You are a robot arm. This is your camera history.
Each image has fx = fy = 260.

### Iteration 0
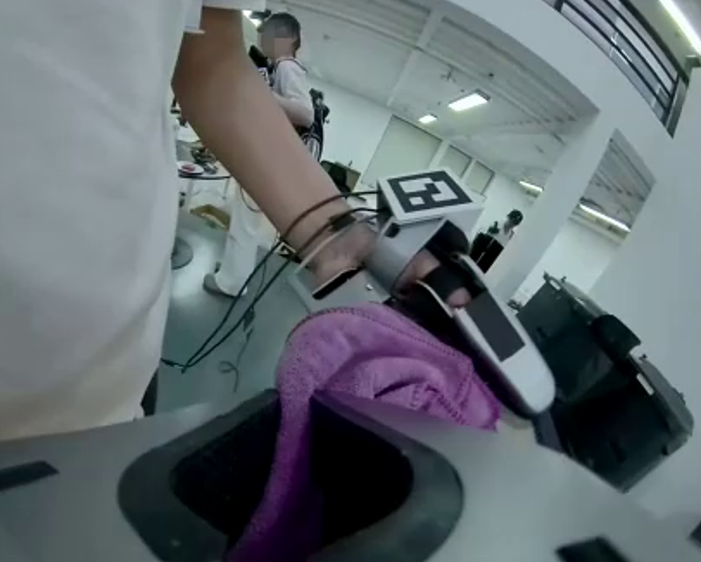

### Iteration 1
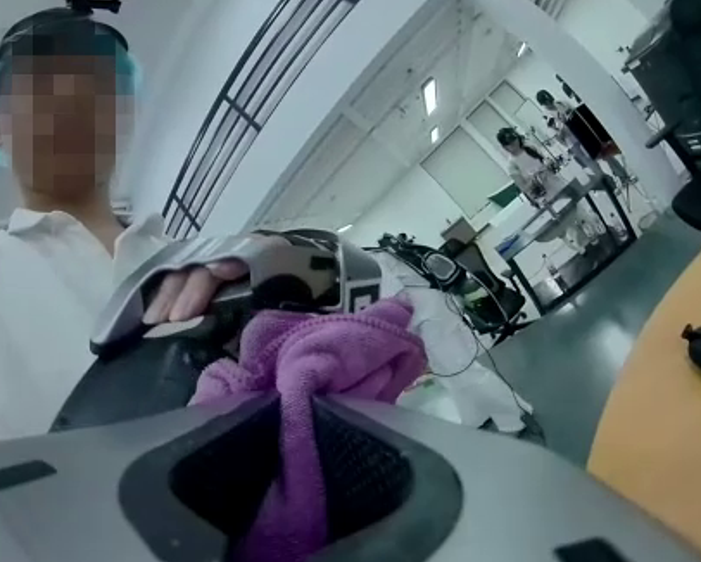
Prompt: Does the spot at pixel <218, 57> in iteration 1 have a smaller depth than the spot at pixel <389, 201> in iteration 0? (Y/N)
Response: N.

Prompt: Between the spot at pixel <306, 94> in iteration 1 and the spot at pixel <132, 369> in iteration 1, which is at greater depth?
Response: The spot at pixel <306, 94> in iteration 1.

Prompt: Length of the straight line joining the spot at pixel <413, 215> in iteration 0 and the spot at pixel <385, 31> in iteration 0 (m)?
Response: 3.35 m.

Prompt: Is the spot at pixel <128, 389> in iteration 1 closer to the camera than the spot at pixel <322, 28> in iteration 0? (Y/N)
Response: Y.

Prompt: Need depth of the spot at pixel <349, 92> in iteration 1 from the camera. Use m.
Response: 1.89 m.

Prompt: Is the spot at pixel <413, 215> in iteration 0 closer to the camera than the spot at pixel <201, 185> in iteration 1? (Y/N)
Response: Y.

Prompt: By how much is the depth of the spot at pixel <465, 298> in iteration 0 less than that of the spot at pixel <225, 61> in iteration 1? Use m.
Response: 1.82 m.

